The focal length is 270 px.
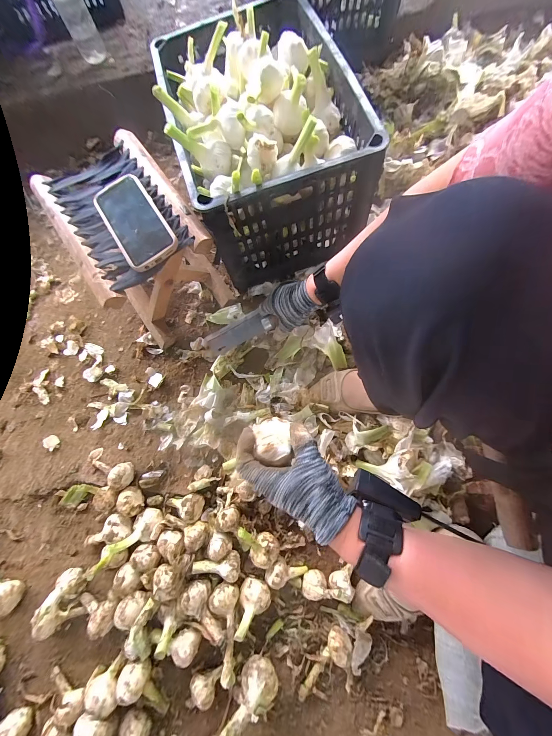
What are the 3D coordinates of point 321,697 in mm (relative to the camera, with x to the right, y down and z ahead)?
(74, 542, 448)

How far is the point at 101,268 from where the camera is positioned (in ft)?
1.328

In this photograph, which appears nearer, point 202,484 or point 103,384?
point 202,484

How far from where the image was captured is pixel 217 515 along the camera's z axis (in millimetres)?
481

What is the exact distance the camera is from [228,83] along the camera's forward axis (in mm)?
481

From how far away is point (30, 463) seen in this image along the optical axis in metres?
0.541

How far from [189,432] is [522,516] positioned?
0.521 meters

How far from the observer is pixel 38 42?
2.356ft

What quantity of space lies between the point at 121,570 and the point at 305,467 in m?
0.436

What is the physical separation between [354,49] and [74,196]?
733mm

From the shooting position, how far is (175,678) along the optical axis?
0.460 meters

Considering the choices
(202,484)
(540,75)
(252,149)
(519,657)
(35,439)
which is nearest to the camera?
(519,657)

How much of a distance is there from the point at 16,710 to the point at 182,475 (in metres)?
0.444

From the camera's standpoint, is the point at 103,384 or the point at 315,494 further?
the point at 103,384

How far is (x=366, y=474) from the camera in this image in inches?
12.01

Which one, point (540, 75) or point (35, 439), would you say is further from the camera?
point (540, 75)

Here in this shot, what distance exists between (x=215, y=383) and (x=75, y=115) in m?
0.817

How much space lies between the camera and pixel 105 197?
1.403 feet

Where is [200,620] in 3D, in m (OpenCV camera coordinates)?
(-0.120, 0.400, 0.432)

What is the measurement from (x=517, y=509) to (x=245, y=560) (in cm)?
42.8

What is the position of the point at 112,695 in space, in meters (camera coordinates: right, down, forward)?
(-0.255, 0.509, 0.424)

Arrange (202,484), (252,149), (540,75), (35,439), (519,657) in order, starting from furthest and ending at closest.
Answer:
(540,75), (35,439), (202,484), (252,149), (519,657)

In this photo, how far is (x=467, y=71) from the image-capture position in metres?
0.597
